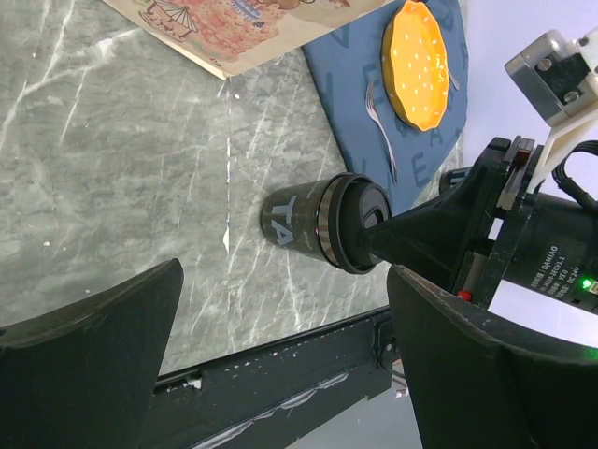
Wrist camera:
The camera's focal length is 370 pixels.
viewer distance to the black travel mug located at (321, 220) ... 12.0 inches
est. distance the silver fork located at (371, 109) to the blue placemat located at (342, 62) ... 3.3 inches
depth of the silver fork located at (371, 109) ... 20.1 inches
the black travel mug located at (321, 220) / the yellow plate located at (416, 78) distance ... 16.0 inches
